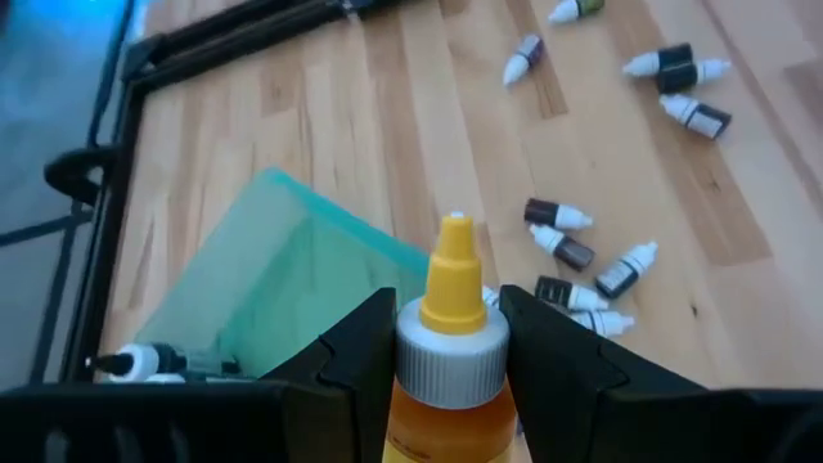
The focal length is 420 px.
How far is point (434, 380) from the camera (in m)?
0.087
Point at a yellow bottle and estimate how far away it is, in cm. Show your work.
Pixel: (453, 416)
Edges: (397, 335), (507, 346)
Size in pixels = √((507 - 397)² + (346 - 335)²) = 111 px
True size ≈ 2.4 cm
Depth = focal length · true size / size in pixels = 420 · 2.4 / 111 = 9.1 cm
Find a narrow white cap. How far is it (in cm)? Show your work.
Pixel: (570, 219)
Edges: (556, 216), (592, 218)
Size in pixels = √((592 - 556)² + (218 - 216)²) = 36 px
True size ≈ 2.6 cm
Depth = focal length · true size / size in pixels = 420 · 2.6 / 36 = 30.3 cm
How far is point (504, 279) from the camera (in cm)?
31.8
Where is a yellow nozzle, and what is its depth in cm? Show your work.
Pixel: (453, 310)
Edges: (453, 214), (453, 333)
Size in pixels = 333 - 214 = 119 px
True size ≈ 2.6 cm
Depth = focal length · true size / size in pixels = 420 · 2.6 / 119 = 9.2 cm
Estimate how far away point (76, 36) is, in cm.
230.3
